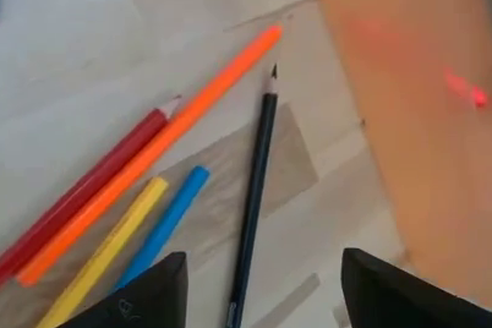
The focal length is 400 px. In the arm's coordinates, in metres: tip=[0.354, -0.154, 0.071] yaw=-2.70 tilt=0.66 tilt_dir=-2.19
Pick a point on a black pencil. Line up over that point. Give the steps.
Black pencil: at (247, 220)
Going straight down, the gripper lands at: (159, 238)
Error right in the picture ≈ 0.046 m
Error up in the picture ≈ 0.005 m
Picture right, in the arm's axes = (cos(yaw), sin(yaw)) = (cos(-2.70), sin(-2.70)) = (-0.904, -0.427)
Picture up, in the arm's axes = (-sin(yaw), cos(yaw)) = (0.427, -0.904)
Move = error right * picture right + error up * picture up = 0.046 * (-0.904, -0.427) + 0.005 * (0.427, -0.904) = (-0.039, -0.024) m
Goal = tip + move = (0.354, -0.154) + (-0.039, -0.024) = (0.315, -0.178) m
Length of the move = sqrt((-0.039)^2 + (-0.024)^2) = 0.046 m
Already lined up (within 0.02 m)? 0.046 >= 0.02, so no
